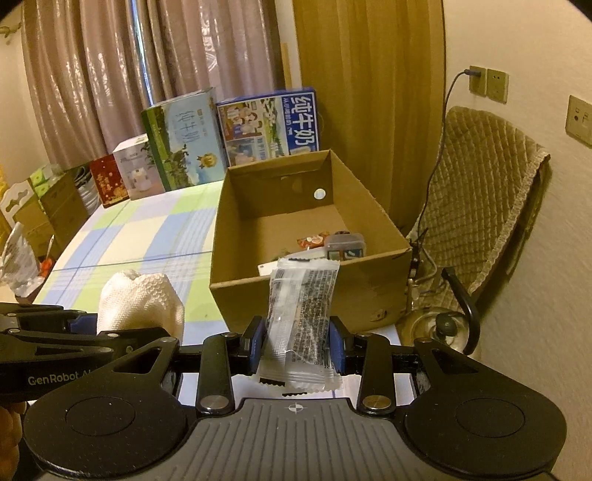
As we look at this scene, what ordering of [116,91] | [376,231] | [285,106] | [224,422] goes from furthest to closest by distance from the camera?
[116,91], [285,106], [376,231], [224,422]

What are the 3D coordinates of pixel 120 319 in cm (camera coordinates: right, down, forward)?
(-10.8, 4.0, 14.6)

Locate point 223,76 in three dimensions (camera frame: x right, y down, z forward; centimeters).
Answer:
(-39.9, -101.3, 129.9)

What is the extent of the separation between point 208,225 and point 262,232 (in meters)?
0.14

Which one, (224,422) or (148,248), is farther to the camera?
(148,248)

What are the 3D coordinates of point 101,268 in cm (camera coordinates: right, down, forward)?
(-44.6, 3.0, 53.1)

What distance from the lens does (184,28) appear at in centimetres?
109.2

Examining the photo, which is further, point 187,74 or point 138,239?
point 187,74

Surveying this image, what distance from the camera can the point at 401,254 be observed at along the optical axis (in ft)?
0.89

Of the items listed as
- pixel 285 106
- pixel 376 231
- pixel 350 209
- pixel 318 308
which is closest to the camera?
pixel 318 308

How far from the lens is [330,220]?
0.56m

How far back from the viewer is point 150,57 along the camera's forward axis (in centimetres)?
113.7

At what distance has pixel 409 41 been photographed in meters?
0.63

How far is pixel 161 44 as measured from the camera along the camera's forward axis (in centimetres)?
110.7

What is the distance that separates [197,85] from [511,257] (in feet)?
5.62

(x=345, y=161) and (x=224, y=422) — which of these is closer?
(x=224, y=422)

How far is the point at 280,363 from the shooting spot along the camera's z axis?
12.6 centimetres

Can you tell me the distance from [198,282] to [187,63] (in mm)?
1462

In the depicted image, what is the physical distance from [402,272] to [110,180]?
0.88 m

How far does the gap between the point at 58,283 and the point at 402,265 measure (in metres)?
0.74

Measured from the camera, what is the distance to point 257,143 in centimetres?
74.8

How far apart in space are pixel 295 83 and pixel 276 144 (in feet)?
1.24

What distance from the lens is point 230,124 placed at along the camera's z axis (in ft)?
2.32
